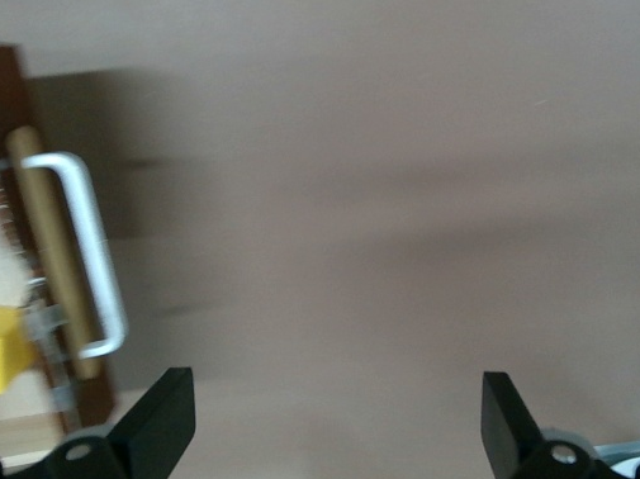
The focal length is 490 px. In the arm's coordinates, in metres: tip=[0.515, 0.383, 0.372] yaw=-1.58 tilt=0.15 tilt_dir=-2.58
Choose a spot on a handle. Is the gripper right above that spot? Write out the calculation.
Handle: pixel (70, 167)
Where the gripper would land: (333, 176)
Gap right in the image ≈ -0.192 m
Gap up in the image ≈ 0.040 m
Image right, in the arm's axes = (cos(yaw), sin(yaw)) = (cos(-1.58), sin(-1.58)) = (-0.009, -1.000)
Image up, in the arm's axes = (-sin(yaw), cos(yaw)) = (1.000, -0.009)
Move = gap right × image right + gap up × image up = -0.192 × (-0.009, -1.000) + 0.040 × (1.000, -0.009) = (0.042, 0.192) m
Goal = tip + move = (0.515, 0.383) + (0.042, 0.192) = (0.557, 0.575) m
Length of the move = √(0.042² + 0.192²) = 0.197 m
Lined up (within 0.02 m)? 0.197 ≥ 0.02, so no
